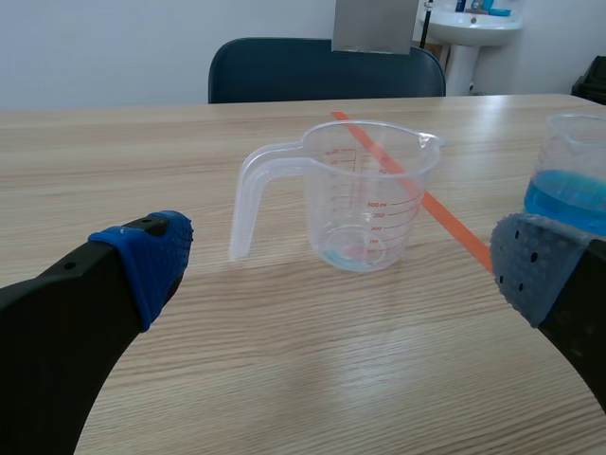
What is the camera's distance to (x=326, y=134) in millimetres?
270

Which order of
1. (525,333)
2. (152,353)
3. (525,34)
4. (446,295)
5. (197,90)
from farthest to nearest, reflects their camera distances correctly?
1. (525,34)
2. (197,90)
3. (446,295)
4. (525,333)
5. (152,353)

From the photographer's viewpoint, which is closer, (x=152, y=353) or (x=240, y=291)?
(x=152, y=353)

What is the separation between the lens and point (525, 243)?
0.091 meters

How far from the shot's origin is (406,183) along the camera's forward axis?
8.28 inches

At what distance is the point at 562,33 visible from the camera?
1702mm

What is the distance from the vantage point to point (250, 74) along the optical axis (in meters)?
0.625

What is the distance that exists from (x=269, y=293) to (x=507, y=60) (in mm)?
2026

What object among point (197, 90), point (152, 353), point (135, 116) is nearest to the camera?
point (152, 353)

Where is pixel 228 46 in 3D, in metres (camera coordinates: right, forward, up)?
(-0.128, 0.608, 0.308)

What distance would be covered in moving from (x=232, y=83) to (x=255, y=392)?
1.820ft

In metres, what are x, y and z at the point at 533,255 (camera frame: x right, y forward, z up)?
(0.055, 0.089, -0.005)

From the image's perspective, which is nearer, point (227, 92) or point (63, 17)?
point (227, 92)

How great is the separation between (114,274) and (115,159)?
0.374 meters

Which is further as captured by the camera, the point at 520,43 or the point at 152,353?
the point at 520,43

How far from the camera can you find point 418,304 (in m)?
0.244

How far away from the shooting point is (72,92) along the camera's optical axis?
2.641 feet

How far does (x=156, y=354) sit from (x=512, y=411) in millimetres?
188

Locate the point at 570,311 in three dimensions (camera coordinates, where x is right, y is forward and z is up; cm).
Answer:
(5.8, 8.0, -1.7)

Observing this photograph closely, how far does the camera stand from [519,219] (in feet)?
0.305

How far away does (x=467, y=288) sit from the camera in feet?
0.848

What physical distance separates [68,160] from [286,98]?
1.212 feet

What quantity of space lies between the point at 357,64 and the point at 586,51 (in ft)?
5.780
